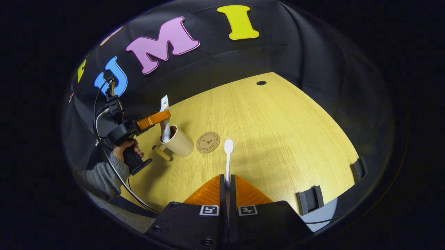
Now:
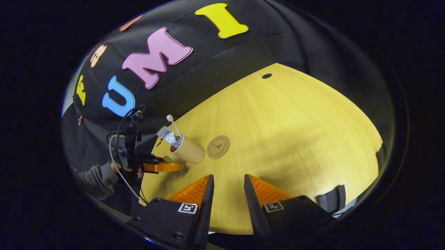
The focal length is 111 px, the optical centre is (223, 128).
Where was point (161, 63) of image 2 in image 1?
[165, 51]
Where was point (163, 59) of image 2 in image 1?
[168, 48]
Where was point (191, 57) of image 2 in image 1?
[195, 51]
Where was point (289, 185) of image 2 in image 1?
[273, 182]
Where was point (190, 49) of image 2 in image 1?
[198, 43]
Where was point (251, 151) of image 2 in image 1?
[240, 150]
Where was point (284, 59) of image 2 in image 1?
[281, 69]
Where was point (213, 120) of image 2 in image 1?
[204, 116]
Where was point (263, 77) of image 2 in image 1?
[257, 83]
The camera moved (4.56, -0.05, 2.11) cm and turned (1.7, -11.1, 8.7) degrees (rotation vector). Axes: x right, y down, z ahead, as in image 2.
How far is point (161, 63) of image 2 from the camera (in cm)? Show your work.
In image 1: (165, 51)
Lens distortion: too large to triangulate
Depth ≈ 42.8 cm
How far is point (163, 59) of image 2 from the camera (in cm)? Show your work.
In image 1: (168, 48)
Lens distortion: too large to triangulate
Depth ≈ 41.6 cm
